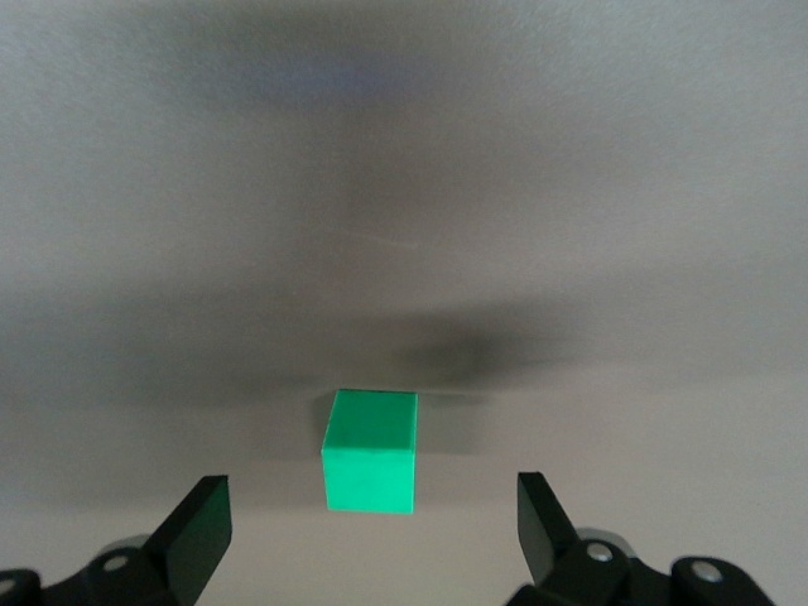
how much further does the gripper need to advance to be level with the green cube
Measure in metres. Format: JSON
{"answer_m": 0.024}
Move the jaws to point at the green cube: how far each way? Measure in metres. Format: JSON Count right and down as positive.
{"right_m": -0.003, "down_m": -0.002}
